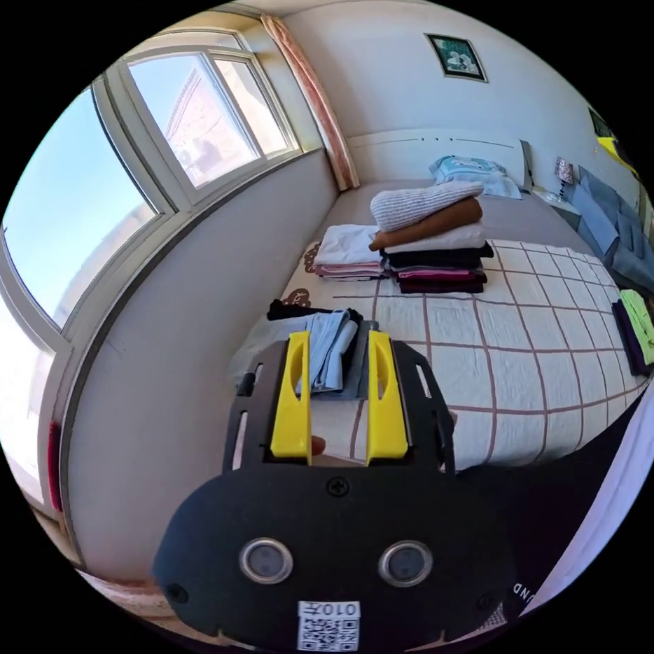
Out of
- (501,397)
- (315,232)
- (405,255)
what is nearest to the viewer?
(501,397)

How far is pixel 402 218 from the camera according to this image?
0.563 metres

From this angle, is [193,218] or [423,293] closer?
[193,218]

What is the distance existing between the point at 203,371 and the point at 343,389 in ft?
1.634

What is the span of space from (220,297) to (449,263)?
2.836ft

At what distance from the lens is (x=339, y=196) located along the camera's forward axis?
73.47 inches

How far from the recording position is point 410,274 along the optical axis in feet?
2.373

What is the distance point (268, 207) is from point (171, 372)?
897 millimetres

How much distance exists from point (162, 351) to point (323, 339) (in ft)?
1.637

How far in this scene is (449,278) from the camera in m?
0.676

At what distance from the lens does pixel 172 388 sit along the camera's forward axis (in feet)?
1.610

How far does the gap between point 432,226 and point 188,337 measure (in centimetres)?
88.0

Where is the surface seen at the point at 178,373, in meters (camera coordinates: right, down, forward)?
(-0.483, 0.145, 0.520)

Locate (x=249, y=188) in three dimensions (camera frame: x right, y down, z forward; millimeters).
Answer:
(-376, -676, 774)

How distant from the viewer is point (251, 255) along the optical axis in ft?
2.745

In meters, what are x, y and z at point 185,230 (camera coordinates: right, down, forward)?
(-0.479, -0.332, 0.516)

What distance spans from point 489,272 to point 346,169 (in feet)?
5.800

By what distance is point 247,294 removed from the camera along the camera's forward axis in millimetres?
825

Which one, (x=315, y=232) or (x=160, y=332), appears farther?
(x=315, y=232)

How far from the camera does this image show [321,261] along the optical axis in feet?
2.943

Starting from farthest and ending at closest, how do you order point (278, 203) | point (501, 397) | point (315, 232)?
1. point (315, 232)
2. point (278, 203)
3. point (501, 397)

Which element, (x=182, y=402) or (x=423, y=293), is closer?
(x=182, y=402)

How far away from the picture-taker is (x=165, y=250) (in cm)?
46.1
